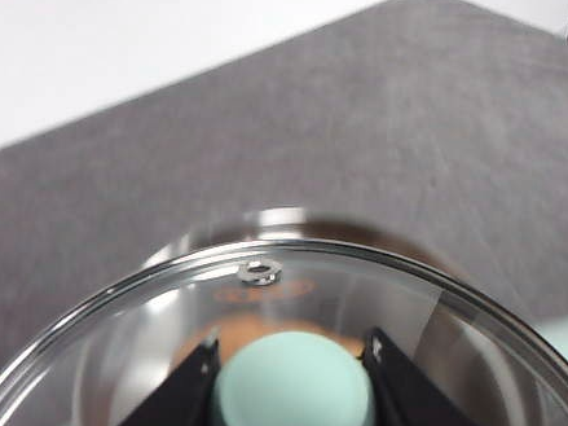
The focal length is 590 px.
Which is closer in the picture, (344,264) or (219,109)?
(344,264)

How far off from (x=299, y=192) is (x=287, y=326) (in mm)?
331

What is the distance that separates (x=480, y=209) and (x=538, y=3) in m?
0.849

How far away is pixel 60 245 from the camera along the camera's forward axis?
0.445m

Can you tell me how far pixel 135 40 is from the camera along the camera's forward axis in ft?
1.925

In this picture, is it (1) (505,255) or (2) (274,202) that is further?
(2) (274,202)

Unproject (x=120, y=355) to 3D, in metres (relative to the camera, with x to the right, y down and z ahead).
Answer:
(-0.047, 0.041, 0.172)

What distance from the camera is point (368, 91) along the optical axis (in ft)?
2.096

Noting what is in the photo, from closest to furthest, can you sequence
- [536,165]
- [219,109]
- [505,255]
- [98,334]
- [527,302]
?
[98,334]
[527,302]
[505,255]
[536,165]
[219,109]

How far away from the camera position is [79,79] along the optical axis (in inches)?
22.28

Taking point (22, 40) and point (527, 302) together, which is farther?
point (22, 40)

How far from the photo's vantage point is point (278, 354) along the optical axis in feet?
0.346

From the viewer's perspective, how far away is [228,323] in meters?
0.177

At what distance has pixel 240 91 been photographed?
2.068 feet

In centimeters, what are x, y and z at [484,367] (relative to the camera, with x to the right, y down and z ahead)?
(5.9, 4.5, 17.2)

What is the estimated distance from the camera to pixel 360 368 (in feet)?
0.341

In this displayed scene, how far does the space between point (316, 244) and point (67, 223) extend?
33.0 cm

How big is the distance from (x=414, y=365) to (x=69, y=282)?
1.187 ft

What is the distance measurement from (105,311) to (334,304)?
6.9cm

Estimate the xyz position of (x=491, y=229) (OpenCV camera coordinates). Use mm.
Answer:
(167, 14, 474)

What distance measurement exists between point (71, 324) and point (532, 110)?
0.566 meters

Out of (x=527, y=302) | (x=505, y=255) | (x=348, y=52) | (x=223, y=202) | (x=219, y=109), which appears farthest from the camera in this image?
(x=348, y=52)

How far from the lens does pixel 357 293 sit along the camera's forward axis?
184mm
